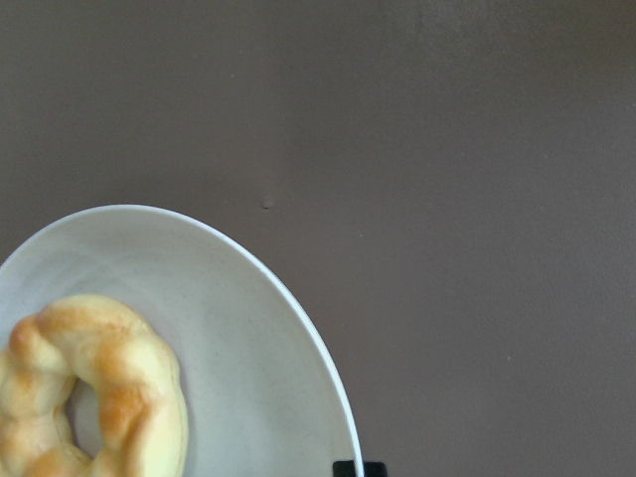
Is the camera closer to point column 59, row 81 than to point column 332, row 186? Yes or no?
No.
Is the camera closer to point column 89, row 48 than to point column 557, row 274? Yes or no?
No.
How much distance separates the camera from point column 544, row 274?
About 179 mm.
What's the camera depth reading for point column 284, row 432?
About 187 mm.
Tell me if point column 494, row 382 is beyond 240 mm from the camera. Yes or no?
No.
